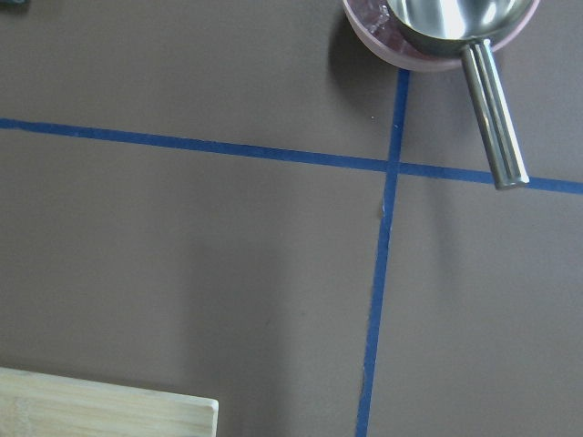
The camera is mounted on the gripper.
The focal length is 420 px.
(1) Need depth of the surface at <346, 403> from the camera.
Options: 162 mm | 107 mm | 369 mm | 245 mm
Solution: 369 mm
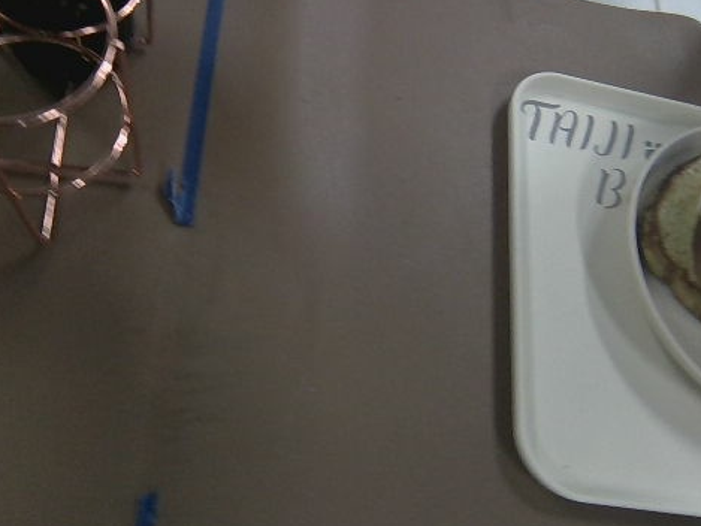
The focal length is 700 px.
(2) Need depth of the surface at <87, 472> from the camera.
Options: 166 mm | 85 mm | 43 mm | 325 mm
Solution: 325 mm
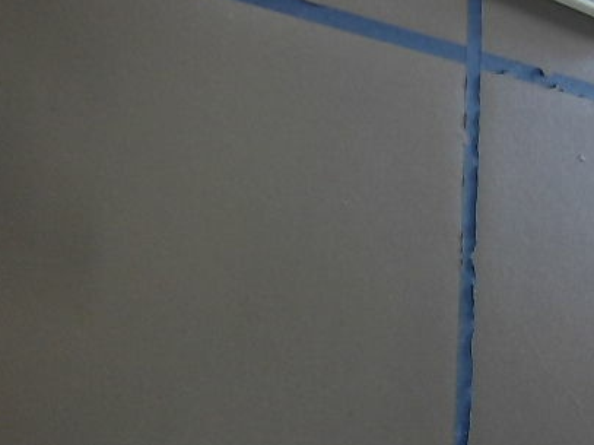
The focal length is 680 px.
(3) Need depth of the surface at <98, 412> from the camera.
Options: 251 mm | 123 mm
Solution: 251 mm
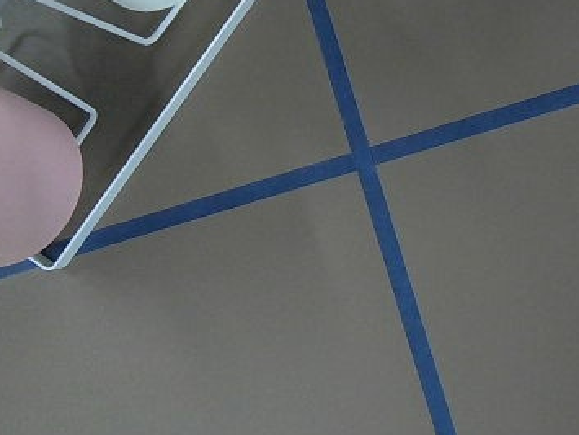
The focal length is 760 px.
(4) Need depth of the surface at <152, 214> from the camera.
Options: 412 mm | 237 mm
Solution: 412 mm
